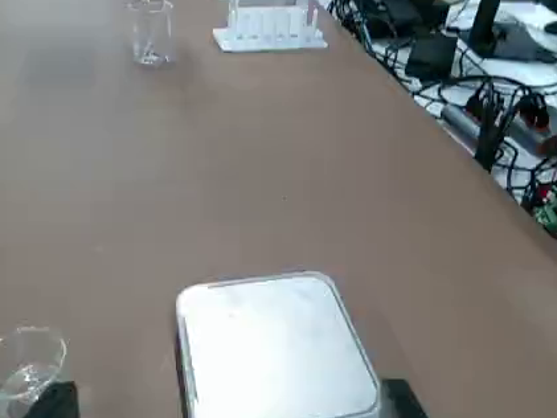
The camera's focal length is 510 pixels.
Question: In this wrist-cam shot, is the balance near (279, 381) right of the fingers? Answer yes or no.
Answer: Yes.

Question: how much further forward from the gripper tips to the balance near (279, 381)
Answer: 8.5in.

